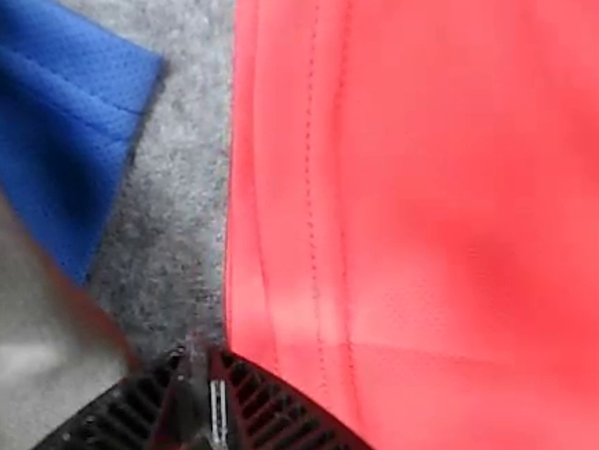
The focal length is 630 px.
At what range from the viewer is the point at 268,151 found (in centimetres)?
13.5

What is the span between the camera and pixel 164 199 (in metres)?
0.134

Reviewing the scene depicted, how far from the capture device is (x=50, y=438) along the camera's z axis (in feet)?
0.310

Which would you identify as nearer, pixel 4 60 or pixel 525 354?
pixel 4 60

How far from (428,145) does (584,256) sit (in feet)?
0.163

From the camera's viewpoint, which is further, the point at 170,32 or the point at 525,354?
the point at 525,354

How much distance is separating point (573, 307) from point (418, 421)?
4.7cm

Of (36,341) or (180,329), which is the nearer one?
(36,341)

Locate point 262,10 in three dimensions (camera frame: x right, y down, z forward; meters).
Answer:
(-0.007, -0.041, 0.123)

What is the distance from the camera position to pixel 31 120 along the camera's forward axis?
120 millimetres

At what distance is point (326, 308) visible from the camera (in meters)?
0.146

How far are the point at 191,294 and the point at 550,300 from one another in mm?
88

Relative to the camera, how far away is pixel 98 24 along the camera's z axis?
11.7cm

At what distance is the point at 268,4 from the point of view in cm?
12.3

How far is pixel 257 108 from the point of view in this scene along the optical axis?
0.131m

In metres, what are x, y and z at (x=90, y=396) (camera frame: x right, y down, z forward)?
(-0.035, 0.029, 0.103)

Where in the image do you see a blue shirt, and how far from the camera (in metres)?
(15,84), 0.117 metres

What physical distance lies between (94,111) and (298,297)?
6.0cm
